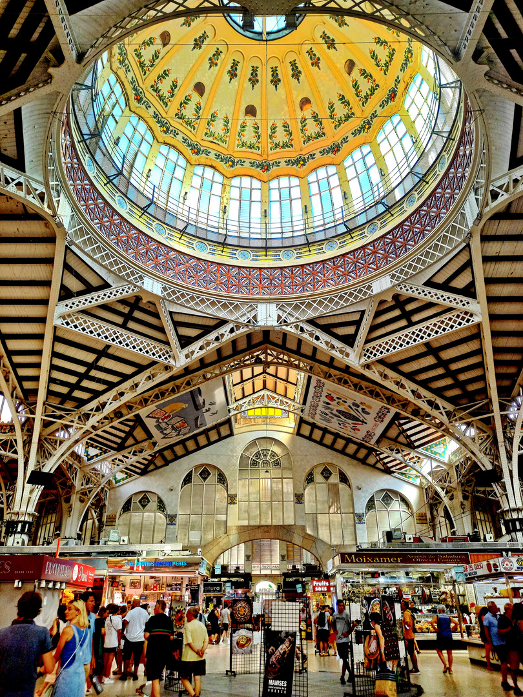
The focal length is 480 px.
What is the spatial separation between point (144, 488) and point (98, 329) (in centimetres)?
1730

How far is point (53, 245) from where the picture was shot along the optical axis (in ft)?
48.5

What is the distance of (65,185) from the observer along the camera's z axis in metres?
14.2

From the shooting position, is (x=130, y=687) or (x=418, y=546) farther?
(x=418, y=546)

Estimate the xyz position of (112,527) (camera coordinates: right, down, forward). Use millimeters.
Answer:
(-9498, 11385, 30328)

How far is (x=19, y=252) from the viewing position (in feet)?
48.5

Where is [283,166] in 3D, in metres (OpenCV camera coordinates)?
(1.09, -9.20, 24.08)

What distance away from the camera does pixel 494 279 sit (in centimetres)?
1592

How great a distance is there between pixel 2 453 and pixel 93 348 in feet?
19.0

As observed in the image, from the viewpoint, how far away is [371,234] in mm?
19859

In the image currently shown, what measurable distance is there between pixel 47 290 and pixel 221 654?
1385 cm

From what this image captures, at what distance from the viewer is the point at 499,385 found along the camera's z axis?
65.9 ft

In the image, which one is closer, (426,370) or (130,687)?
(130,687)

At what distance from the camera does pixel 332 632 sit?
17.5m

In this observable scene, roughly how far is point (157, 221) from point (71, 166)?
218 inches

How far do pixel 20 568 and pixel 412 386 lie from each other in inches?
635

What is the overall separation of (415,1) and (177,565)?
1928 cm

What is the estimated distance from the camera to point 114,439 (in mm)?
26141

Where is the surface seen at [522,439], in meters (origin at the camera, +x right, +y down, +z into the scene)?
(11.18, 3.91, 20.44)

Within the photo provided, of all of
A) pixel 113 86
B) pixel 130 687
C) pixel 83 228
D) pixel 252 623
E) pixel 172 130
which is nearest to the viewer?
pixel 130 687

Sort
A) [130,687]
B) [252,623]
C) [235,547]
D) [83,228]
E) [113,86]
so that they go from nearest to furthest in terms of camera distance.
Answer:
[130,687] < [252,623] < [83,228] < [113,86] < [235,547]

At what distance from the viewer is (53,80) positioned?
9.09 m

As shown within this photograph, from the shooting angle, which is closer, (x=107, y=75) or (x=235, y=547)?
(x=107, y=75)
